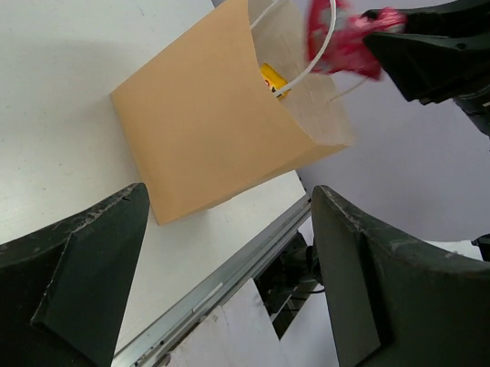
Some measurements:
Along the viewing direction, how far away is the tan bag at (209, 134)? roughly 0.405m
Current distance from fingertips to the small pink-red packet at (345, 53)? roughly 0.246m
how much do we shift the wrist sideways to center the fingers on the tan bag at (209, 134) 0.031m to the left
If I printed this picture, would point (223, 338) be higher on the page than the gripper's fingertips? no
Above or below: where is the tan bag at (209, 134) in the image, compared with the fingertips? above
